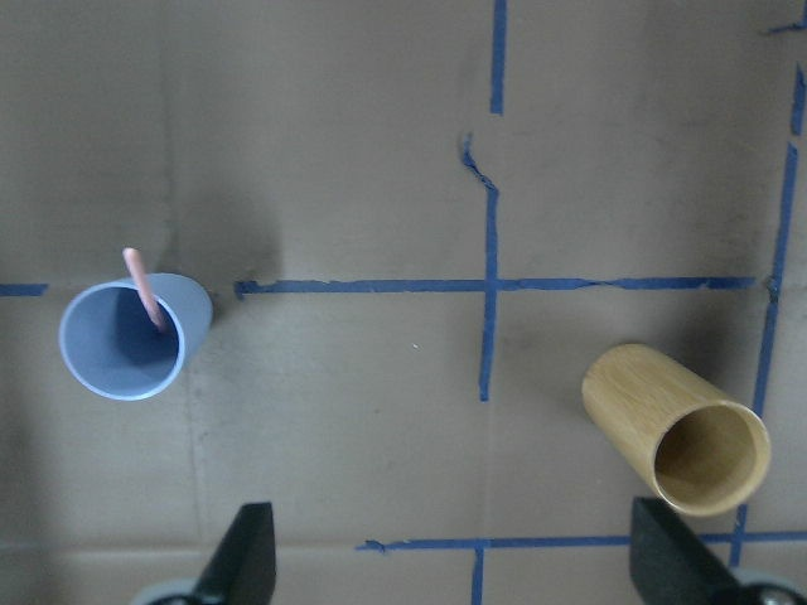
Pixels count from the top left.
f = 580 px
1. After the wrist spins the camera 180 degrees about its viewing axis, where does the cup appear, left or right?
right
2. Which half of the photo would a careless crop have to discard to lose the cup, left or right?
left
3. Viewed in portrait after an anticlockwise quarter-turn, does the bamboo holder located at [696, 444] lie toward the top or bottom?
top
